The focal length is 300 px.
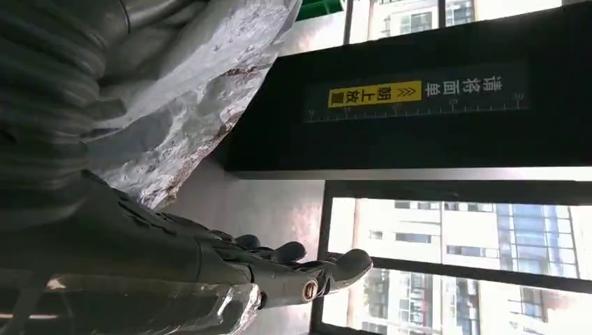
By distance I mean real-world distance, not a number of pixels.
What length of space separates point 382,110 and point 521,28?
0.465ft

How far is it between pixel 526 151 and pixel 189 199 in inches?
11.75

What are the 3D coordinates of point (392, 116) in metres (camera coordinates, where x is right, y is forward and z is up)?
(0.094, 0.294, 0.052)

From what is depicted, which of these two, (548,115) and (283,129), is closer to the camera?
(548,115)

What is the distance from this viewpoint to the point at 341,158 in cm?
30.4

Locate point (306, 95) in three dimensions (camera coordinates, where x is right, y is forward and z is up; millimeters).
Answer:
(11, 342, 85)

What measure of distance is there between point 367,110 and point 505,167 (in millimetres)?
130

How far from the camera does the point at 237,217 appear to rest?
0.385m

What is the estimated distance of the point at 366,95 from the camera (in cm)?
31.3

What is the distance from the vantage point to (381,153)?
0.951 feet

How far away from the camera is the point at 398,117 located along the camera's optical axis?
0.292 metres

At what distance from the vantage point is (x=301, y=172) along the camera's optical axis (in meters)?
0.320

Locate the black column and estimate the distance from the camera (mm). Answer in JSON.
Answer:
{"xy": [419, 118], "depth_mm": 283}

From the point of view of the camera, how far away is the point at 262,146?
346mm

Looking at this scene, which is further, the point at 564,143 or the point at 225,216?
the point at 225,216

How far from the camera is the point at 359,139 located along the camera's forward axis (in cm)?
30.2

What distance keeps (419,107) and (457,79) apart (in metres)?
0.042
